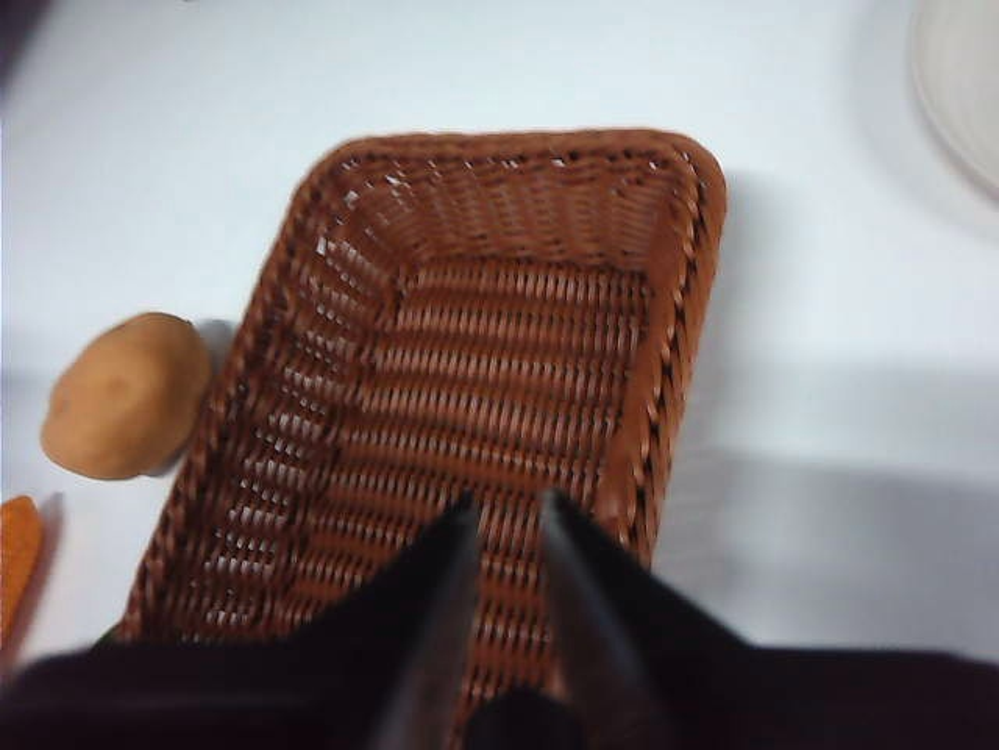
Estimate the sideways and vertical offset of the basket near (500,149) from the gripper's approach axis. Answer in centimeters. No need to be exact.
The gripper should go 1 centimeter left and 5 centimeters up.
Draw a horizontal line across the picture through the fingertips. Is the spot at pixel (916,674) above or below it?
In the picture, the spot at pixel (916,674) is below the fingertips.
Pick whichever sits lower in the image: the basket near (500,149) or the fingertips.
The fingertips are lower in the image.
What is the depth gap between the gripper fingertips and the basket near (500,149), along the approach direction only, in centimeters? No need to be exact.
20 centimeters from the fingertips.
